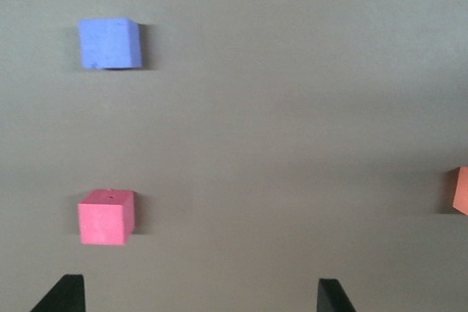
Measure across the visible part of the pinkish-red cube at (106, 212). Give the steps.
Actual size: about 7.8 cm
Endpoints: (106, 190), (106, 245)
Size in the image = 245 - 190 = 55 px
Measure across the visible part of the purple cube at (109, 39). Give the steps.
Actual size: about 6.1 cm
Endpoints: (109, 19), (111, 70)
Size in the image = sqrt((111 - 109)^2 + (70 - 19)^2) = 51 px
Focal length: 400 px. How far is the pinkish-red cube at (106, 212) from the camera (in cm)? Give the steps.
Distance from the camera = focal length * actual size / size in the image = 400 * 7.8 / 55 = 56.7 cm
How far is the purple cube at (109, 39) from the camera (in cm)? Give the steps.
Distance from the camera = focal length * actual size / size in the image = 400 * 6.1 / 51 = 47.8 cm
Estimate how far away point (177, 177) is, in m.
0.580
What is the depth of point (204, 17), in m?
0.531
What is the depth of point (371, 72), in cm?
54.3
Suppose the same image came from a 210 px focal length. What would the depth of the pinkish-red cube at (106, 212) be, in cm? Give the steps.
Distance from the camera = focal length * actual size / size in the image = 210 * 7.8 / 55 = 29.8 cm
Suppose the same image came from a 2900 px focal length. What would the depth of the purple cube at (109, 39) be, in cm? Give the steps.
Distance from the camera = focal length * actual size / size in the image = 2900 * 6.1 / 51 = 346.9 cm
